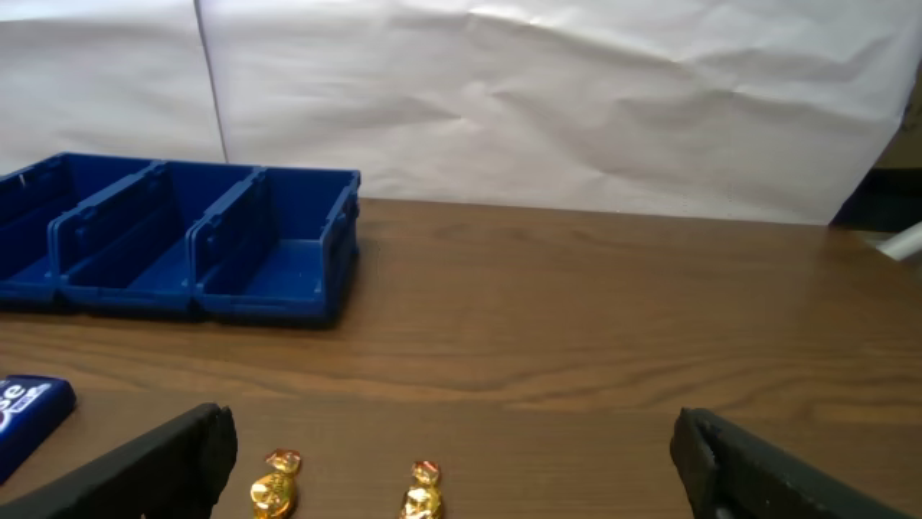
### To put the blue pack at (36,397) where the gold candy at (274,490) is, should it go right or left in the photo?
Right

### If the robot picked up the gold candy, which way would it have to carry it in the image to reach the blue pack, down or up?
Up

